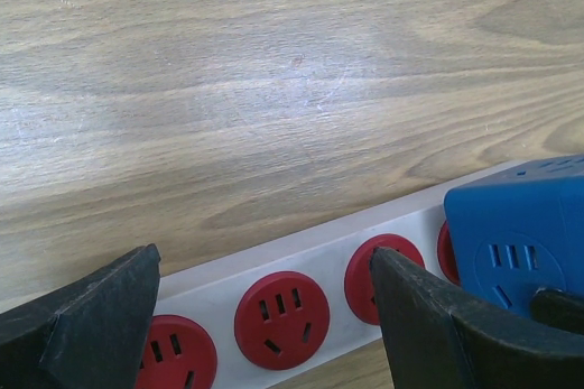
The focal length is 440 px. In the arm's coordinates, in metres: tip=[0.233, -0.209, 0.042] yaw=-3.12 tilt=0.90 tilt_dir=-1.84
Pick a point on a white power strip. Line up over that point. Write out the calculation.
White power strip: pixel (203, 294)
Spot straight below the gripper: (248, 248)
Gap right in the picture ≈ -0.020 m
Gap up in the picture ≈ -0.013 m
Picture right, in the arm's axes = (cos(yaw), sin(yaw)) = (cos(-3.12), sin(-3.12)) = (-1.000, -0.022)
Picture up, in the arm's axes = (-sin(yaw), cos(yaw)) = (0.022, -1.000)
Move = gap right · picture right + gap up · picture up = -0.020 · (-1.000, -0.022) + (-0.013) · (0.022, -1.000) = (0.020, 0.013) m
Target = tip + move = (0.233, -0.209) + (0.020, 0.013) = (0.253, -0.196) m
Length of the move = √(0.020² + 0.013²) = 0.024 m
Lined up already (within 0.02 m)? 0.024 ≥ 0.02, so no
